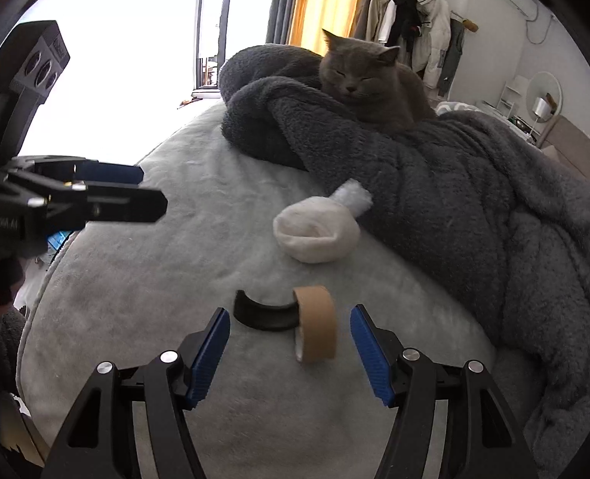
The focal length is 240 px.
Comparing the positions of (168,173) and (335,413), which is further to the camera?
(168,173)

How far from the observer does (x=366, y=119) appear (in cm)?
28.6

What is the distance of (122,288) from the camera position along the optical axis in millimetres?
151

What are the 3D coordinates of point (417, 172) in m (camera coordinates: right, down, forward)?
(0.137, -0.076, 0.231)

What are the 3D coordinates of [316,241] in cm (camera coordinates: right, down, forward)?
(1.7, 0.2, 18.0)

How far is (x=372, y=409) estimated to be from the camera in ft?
0.424

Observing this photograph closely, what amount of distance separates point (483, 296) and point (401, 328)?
4.20 inches

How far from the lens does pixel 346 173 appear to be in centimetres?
24.4

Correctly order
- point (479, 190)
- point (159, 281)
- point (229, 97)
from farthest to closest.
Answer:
1. point (229, 97)
2. point (479, 190)
3. point (159, 281)

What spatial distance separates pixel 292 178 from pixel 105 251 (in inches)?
9.70

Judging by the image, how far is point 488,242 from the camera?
18.9cm

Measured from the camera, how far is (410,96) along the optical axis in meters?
0.309

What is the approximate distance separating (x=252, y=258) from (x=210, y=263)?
37 mm

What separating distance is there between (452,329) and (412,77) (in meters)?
0.405

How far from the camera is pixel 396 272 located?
22.7 cm

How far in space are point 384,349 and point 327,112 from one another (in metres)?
0.260

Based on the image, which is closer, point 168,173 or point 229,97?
point 168,173

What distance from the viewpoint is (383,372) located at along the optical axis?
69 millimetres

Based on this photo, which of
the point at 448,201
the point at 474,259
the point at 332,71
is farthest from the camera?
the point at 332,71

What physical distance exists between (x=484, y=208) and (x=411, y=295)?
0.500 feet

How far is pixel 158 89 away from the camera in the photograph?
130.2cm

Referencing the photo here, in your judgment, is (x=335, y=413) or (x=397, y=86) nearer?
(x=335, y=413)

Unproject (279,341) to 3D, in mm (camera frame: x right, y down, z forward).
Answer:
(-11, 72, 157)
